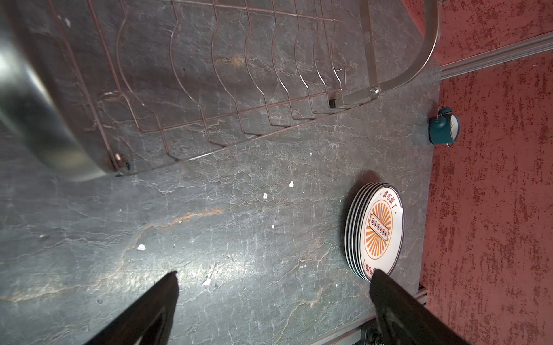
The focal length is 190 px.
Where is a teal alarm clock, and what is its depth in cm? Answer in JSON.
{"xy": [444, 126], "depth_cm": 57.9}
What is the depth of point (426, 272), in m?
0.672
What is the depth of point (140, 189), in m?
0.182
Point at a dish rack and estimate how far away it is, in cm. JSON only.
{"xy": [208, 76], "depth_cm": 21.5}
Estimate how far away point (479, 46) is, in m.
0.602
